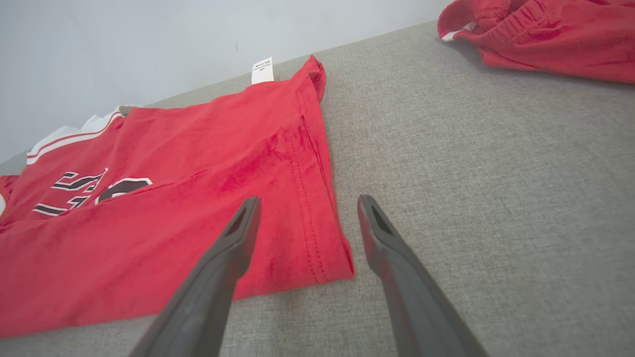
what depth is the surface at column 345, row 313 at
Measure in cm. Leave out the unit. 11.5
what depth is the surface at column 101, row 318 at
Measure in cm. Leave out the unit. 14.7
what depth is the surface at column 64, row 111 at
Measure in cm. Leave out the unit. 55.7
